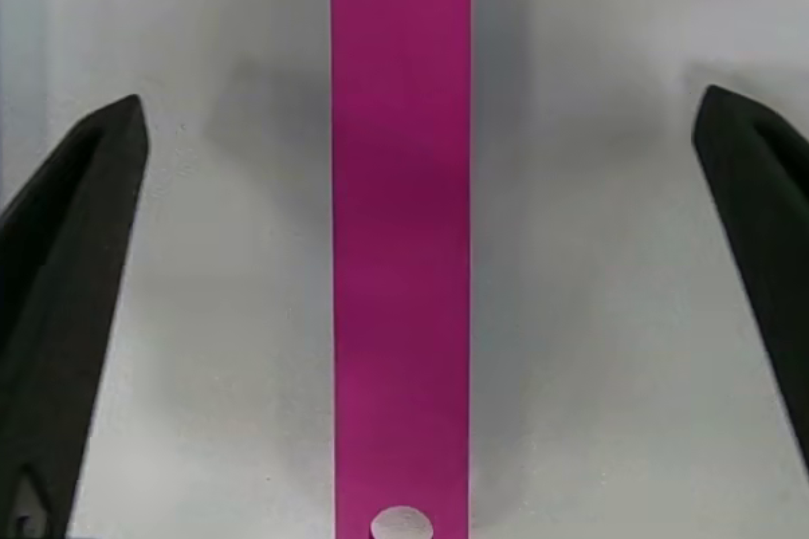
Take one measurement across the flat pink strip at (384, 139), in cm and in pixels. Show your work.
True size ≈ 1.9 cm
Edge pixels: (332, 139), (470, 139)
Size in pixels = 470 − 332 = 138 px
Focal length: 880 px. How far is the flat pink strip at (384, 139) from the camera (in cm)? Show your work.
Depth = focal length × true size / size in pixels = 880 × 1.9 / 138 = 12.1 cm
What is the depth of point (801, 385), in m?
0.097
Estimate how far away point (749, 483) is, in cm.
13.5
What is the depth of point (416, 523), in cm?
13.9
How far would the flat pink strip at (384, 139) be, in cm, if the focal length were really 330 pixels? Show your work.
Depth = focal length × true size / size in pixels = 330 × 1.9 / 138 = 4.5 cm
